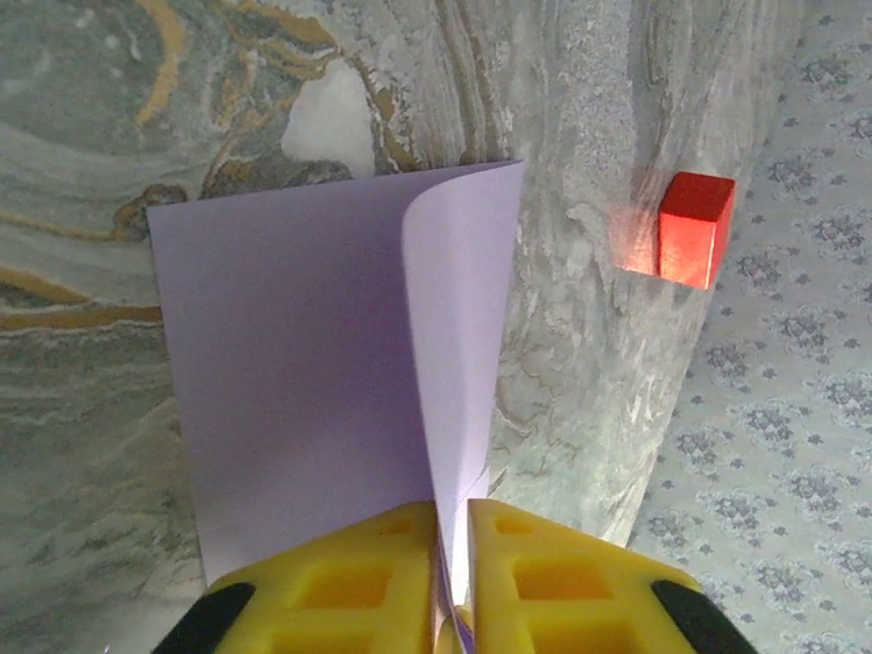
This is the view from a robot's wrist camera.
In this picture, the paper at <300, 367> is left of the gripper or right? left
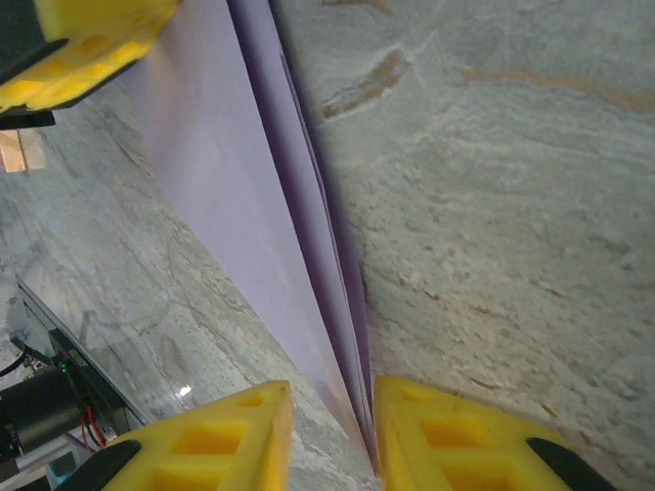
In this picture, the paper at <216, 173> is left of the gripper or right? left
